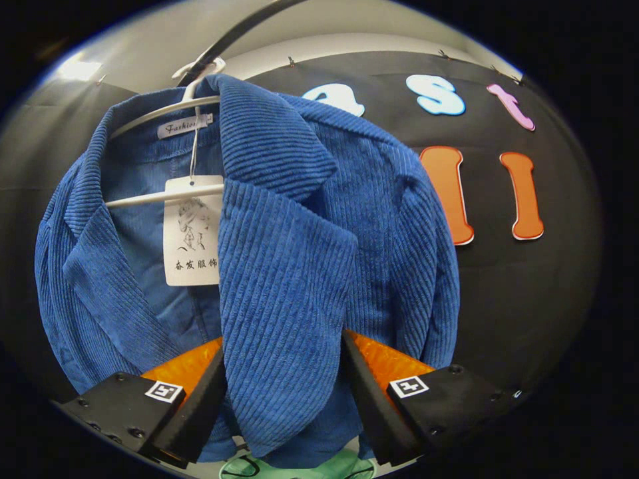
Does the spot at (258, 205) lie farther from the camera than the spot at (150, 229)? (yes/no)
no

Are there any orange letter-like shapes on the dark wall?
Yes, on the right

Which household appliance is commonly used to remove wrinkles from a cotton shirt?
An iron

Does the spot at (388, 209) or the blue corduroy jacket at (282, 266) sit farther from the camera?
Looks like the spot at (388, 209).

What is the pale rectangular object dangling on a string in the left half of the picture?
A paper clothing tag

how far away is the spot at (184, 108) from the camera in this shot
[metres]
0.127 meters.

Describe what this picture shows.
A fisheye view shows a blue corduroy jacket on a white hanger, with a two-fingered gripper in front of it and colorful letters on a black wall behind.

